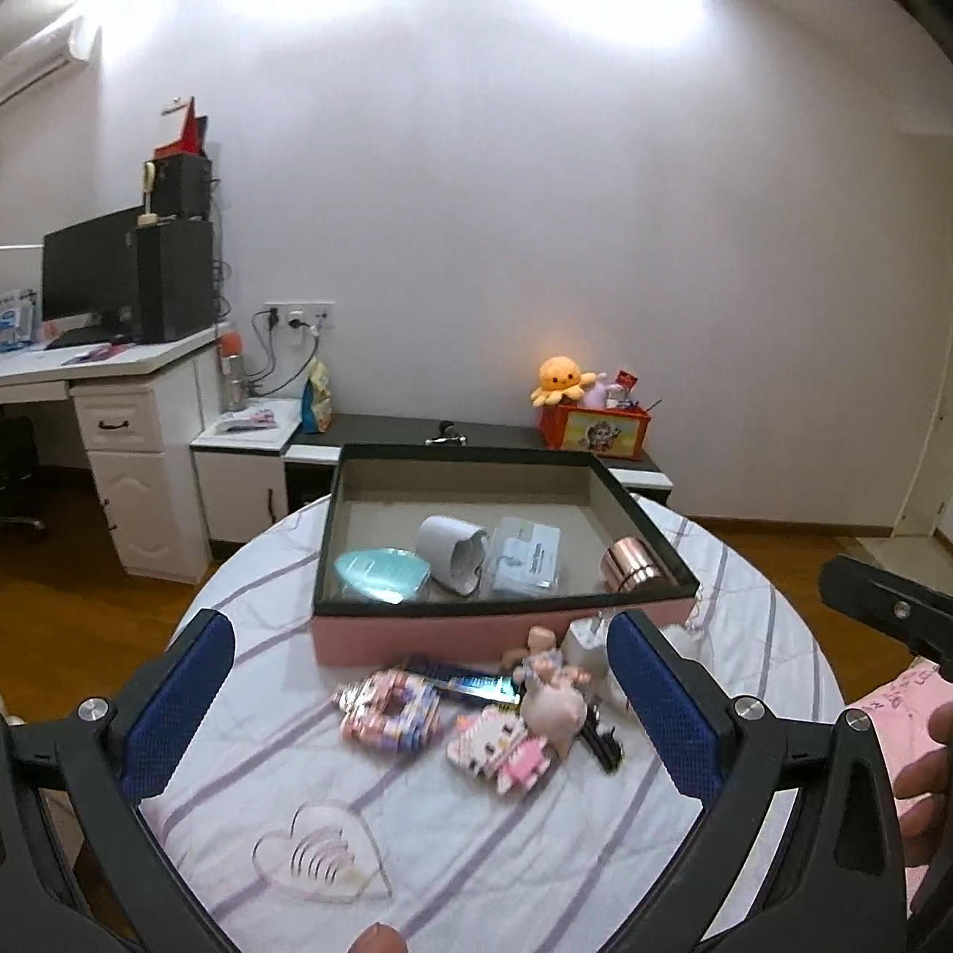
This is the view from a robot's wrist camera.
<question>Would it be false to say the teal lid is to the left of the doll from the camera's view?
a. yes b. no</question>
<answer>b</answer>
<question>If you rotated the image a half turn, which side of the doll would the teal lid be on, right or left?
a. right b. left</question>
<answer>a</answer>
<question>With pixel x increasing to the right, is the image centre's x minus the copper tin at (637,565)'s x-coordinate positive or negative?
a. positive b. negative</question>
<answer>b</answer>
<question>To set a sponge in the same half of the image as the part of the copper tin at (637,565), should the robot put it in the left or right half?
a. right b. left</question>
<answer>a</answer>
